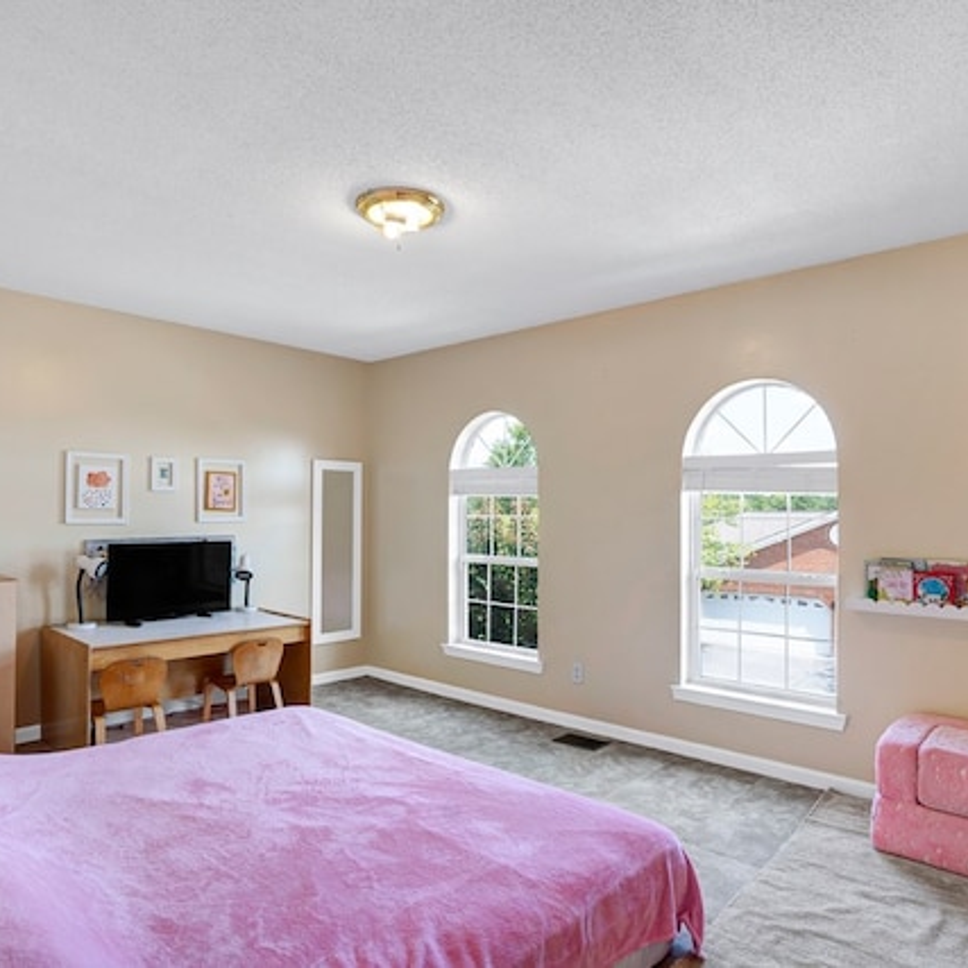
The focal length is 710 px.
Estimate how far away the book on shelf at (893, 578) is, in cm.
335.5
